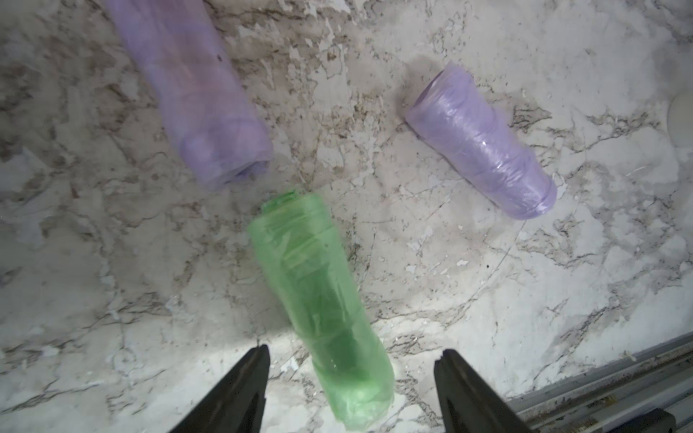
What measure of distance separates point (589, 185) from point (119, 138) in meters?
0.337

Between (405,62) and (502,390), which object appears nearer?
(405,62)

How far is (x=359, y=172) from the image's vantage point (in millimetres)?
152

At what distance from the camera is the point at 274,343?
0.466ft

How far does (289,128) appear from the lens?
140mm

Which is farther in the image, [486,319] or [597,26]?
[597,26]

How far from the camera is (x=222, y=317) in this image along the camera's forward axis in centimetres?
13.4

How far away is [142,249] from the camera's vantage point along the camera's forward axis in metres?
0.123

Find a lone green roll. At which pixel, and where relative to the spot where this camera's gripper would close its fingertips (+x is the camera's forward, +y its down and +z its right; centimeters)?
(316, 300), offset (1.8, -1.6, -1.6)

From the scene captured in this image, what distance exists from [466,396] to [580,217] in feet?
0.753

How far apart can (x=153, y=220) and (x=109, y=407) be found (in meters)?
0.090

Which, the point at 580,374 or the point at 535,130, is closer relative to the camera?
the point at 535,130

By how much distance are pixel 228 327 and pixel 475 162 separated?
0.164 meters

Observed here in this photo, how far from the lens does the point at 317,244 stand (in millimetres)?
113

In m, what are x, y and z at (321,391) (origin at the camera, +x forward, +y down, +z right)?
(0.151, 0.099, -0.018)

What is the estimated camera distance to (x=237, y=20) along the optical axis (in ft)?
0.429

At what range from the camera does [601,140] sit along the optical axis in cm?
21.7

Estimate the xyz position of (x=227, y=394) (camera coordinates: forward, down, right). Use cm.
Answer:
(7.0, 4.6, -3.5)
